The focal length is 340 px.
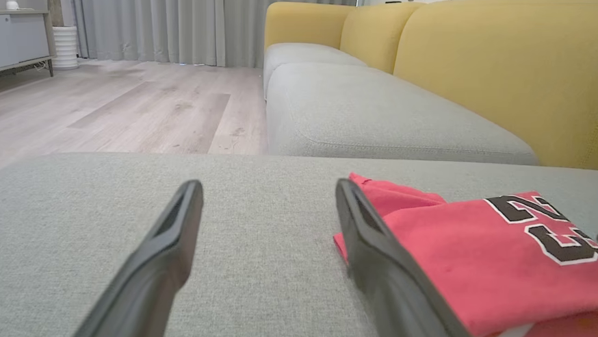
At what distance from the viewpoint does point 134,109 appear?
1.867 metres

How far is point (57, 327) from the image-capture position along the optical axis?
0.637 feet

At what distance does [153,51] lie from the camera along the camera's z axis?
342.6 cm

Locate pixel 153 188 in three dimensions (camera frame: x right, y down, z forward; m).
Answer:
(-0.160, 0.022, 0.356)

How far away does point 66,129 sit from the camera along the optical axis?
1469 millimetres

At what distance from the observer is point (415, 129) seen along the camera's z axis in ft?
2.456

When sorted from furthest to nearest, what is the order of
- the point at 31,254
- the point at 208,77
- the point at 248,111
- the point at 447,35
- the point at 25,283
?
the point at 208,77, the point at 248,111, the point at 447,35, the point at 31,254, the point at 25,283

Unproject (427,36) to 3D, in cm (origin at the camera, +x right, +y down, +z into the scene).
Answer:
(51.7, -53.2, 138.2)

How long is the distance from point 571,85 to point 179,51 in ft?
11.361

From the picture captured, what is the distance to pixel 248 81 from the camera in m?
2.864

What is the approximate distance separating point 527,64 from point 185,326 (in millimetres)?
982

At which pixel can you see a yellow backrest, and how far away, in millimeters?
[548,67], 801 millimeters

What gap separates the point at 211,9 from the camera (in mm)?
3330

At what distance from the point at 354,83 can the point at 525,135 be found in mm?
482

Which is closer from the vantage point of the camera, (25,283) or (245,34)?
(25,283)

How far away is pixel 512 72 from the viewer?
0.910m

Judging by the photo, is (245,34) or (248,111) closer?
(248,111)

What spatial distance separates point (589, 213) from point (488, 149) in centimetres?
34.9
